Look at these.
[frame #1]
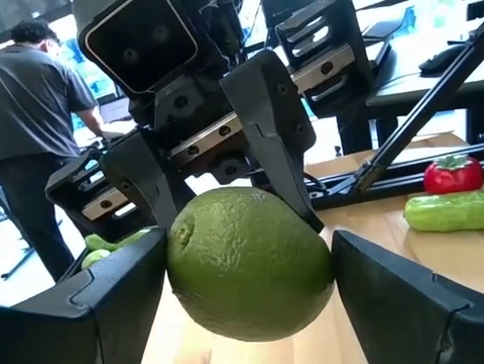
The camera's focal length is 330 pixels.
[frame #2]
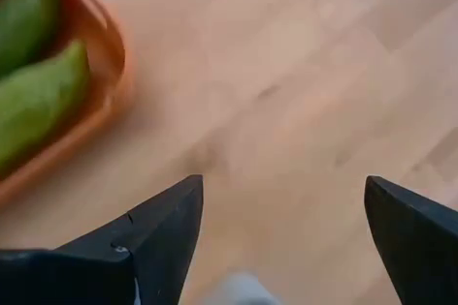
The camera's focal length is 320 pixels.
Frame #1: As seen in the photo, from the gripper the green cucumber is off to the right.
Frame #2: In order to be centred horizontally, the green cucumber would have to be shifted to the right.
